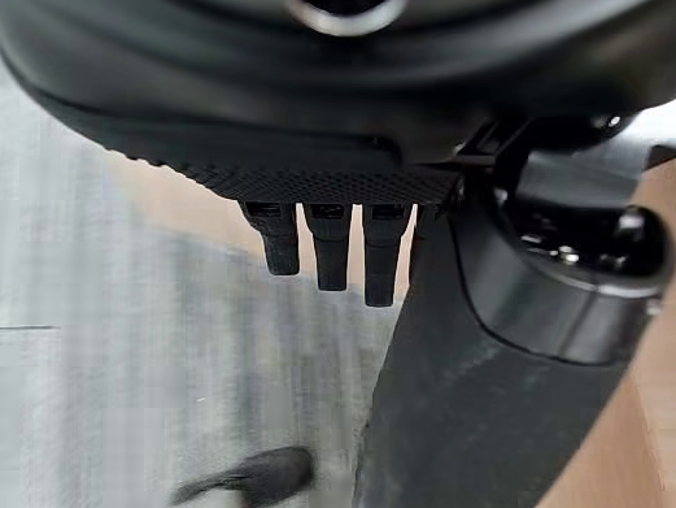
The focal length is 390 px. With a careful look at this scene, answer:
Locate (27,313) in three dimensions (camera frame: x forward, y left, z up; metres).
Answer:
(0.566, 0.416, -0.082)

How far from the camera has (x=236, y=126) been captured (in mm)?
57

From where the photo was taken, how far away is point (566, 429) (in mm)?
57

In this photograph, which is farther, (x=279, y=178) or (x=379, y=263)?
(x=379, y=263)

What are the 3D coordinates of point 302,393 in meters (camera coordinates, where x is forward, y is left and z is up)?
(0.585, 0.052, -0.208)

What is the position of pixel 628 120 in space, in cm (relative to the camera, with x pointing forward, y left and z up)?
(5.1, -3.9, 1.8)

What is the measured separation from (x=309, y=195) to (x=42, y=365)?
24.29 inches

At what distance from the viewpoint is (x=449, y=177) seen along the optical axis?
0.07m

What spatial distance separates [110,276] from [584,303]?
65.6 centimetres

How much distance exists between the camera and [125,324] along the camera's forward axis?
579 millimetres

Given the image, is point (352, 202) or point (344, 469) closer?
point (352, 202)

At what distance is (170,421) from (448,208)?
0.59 metres

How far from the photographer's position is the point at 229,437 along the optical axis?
0.55 m

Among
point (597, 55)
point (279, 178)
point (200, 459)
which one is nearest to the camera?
point (597, 55)

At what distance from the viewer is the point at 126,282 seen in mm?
598

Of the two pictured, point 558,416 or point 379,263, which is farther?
point 379,263

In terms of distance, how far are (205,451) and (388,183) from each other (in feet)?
1.89

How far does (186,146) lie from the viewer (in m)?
0.06

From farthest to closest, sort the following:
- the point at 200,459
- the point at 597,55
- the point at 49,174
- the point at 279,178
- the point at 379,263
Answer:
the point at 49,174 > the point at 200,459 > the point at 379,263 > the point at 279,178 > the point at 597,55

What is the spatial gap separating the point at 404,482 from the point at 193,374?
21.78 inches

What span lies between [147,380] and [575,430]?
602 mm

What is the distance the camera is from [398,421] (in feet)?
0.24

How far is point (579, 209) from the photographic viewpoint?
0.178ft
